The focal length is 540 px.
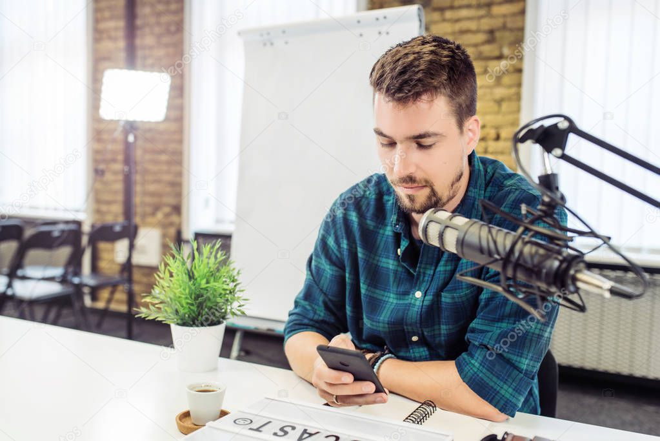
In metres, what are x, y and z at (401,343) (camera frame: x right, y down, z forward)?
(0.17, 0.29, 1.28)

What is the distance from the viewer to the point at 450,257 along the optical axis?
47.6 inches

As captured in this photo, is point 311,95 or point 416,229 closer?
point 416,229

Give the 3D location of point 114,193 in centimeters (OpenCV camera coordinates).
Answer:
(-172, -22, 434)

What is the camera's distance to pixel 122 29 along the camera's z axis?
4.24 meters

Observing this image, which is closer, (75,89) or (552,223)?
(552,223)

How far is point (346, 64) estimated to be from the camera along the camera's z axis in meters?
2.29

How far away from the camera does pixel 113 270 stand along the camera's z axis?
436cm

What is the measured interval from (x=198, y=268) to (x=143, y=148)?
130 inches

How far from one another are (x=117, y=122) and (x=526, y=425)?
159 inches

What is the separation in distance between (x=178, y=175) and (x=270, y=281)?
2014 millimetres

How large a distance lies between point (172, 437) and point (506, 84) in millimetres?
2833

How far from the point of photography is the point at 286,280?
2.34m

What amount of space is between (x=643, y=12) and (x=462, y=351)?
2.50 metres

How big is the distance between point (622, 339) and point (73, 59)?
4409 mm

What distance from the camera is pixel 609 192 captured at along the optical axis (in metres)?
2.96

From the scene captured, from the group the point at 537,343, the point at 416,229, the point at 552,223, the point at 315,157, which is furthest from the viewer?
the point at 315,157

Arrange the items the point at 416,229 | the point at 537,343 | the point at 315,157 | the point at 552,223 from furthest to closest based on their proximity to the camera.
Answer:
1. the point at 315,157
2. the point at 416,229
3. the point at 537,343
4. the point at 552,223

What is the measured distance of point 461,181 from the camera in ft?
4.07

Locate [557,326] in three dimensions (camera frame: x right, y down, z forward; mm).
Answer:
(1288, 598, 3076)

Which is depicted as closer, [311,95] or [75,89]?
[311,95]

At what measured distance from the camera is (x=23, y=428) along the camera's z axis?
92 cm

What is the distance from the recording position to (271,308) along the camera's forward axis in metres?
2.37
